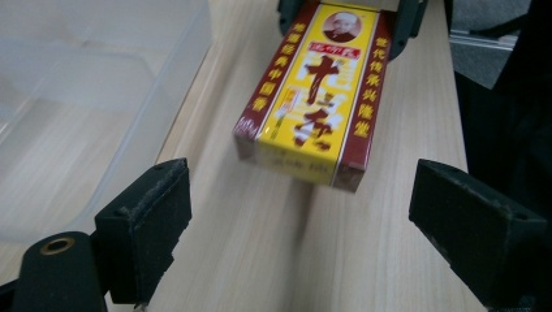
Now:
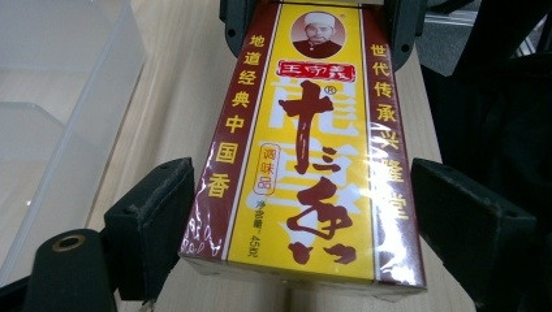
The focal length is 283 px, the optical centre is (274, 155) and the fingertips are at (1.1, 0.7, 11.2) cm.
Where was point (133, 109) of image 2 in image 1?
[198, 80]
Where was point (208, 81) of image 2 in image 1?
[261, 63]
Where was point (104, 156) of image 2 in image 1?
[173, 113]
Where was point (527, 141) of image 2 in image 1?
out of view
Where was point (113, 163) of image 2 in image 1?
[179, 119]
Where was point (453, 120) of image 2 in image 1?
[484, 125]
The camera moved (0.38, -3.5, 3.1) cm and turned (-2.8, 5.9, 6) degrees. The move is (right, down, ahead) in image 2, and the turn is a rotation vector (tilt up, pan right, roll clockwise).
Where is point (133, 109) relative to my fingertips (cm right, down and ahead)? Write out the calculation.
Same point in image 1: (198, 80)
Lens distortion: small
With the camera's turn undone = (198, 80) rotated by (2.8, -5.9, -6) degrees = (156, 72)
Disparity in y = 72 - 109 = -37 px
Pixels from centre = 72 - 155 = -83 px
Depth = (focal length × move down - pixels from centre × move ahead) / disparity = (283 × (-3.5) - (-83) × 3.1) / (-37) = (-990.5 - (-257.3)) / (-37) = -733.2 / (-37) = 19.8 cm
Right of the camera = (x - centre x) × depth / focal length = (133 - 274) × 19.8 / 283 = -9.9 cm
Down from the camera = (y - centre y) × depth / focal length = (109 - 155) × 19.8 / 283 = -3.2 cm
Offset = (right, down, depth) - fingertips = (-9.9, -3.2, 19.8) - (1.1, 0.7, 11.2) = (-11.0, -3.9, 8.6) cm
Is that point where the fingertips would close? no
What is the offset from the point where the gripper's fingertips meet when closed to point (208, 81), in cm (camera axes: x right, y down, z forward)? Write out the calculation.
Same point in image 1: (261, 63)
Lens distortion: small
With the camera's turn undone = (261, 63) rotated by (2.8, -5.9, -6) degrees = (220, 50)
Disparity in y = 50 - 81 = -31 px
Pixels from centre = 50 - 155 = -105 px
Depth = (focal length × move down - pixels from centre × move ahead) / disparity = (283 × (-3.5) - (-105) × 3.1) / (-31) = (-990.5 - (-325.5)) / (-31) = -665 / (-31) = 21.5 cm
Right of the camera = (x - centre x) × depth / focal length = (208 - 274) × 21.5 / 283 = -5.0 cm
Down from the camera = (y - centre y) × depth / focal length = (81 - 155) × 21.5 / 283 = -5.6 cm
Offset = (right, down, depth) - fingertips = (-5.0, -5.6, 21.5) - (1.1, 0.7, 11.2) = (-6.1, -6.3, 10.3) cm
Is that point where the fingertips would close? no
